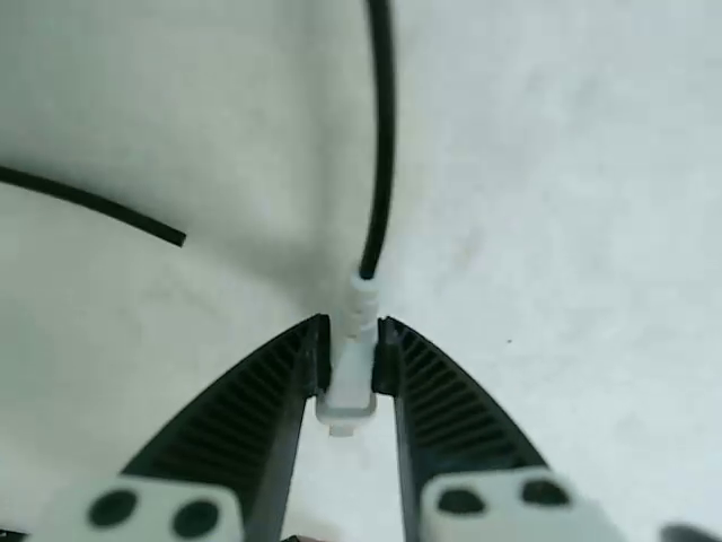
In this image, which is closer: the plug @ column 346, row 388 or point column 107, row 343?
The plug @ column 346, row 388
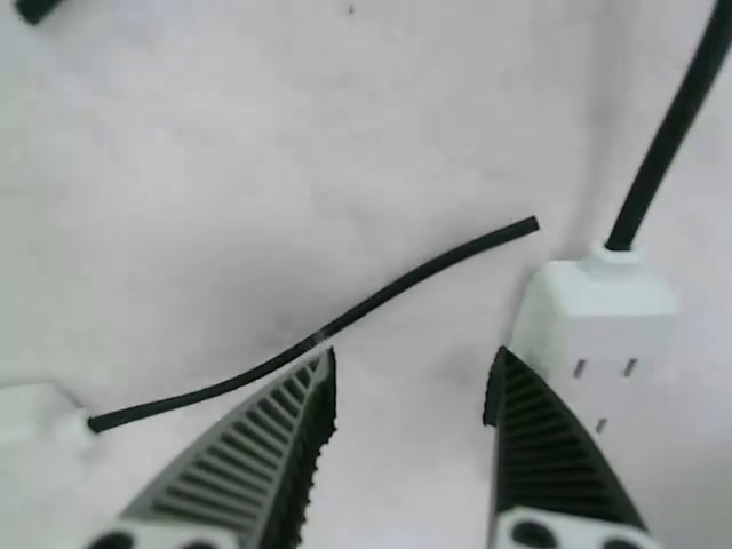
In this image, which is closer: the white outlet socket @ column 590, row 311 or point column 563, row 46?
Point column 563, row 46
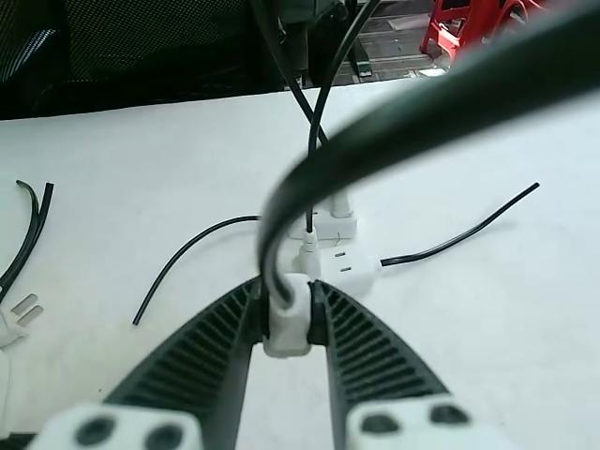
In this image, which is closer: the white outlet socket @ column 341, row 265 or the table @ column 142, row 149?
The white outlet socket
